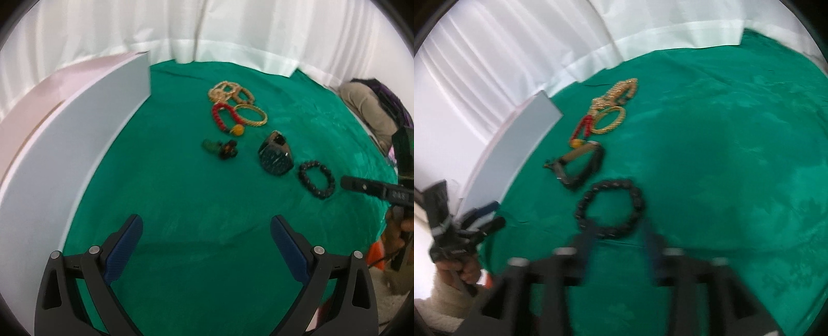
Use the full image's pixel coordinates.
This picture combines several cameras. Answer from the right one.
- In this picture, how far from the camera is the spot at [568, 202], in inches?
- 8in
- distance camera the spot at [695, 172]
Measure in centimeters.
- 13cm
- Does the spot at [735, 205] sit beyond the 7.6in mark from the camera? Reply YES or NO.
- NO
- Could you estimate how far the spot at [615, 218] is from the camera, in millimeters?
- 148mm
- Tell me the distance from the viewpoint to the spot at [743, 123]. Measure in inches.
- 5in
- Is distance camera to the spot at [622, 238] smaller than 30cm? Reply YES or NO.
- YES
